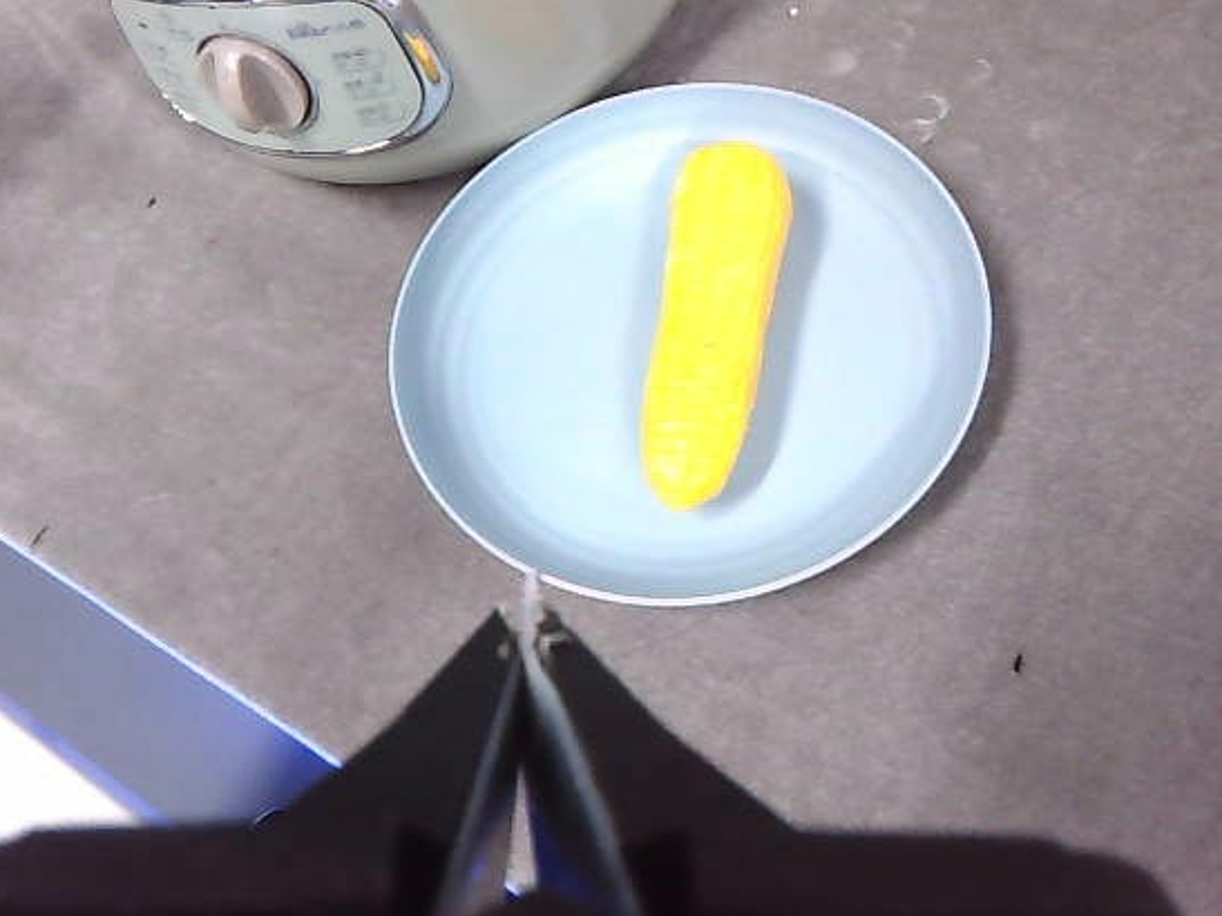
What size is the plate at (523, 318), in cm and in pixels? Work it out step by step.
True span: about 19.8 cm
Opposite edges: (392, 345), (988, 345)
Span in pixels = 988 - 392 = 596 px
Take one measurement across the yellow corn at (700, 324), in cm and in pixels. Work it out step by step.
True span: about 3.5 cm
Opposite edges: (660, 318), (766, 334)
Span in pixels = sqrt((766 - 660)^2 + (334 - 318)^2) = 107 px
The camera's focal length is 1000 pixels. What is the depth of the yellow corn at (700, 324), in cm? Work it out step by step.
Depth = focal length * true span / span in pixels = 1000 * 3.5 / 107 = 32.7 cm
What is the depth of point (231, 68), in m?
0.337
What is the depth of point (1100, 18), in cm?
37.7
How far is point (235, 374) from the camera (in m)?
0.405
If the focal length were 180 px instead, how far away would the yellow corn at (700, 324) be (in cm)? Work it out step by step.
Depth = focal length * true span / span in pixels = 180 * 3.5 / 107 = 5.9 cm
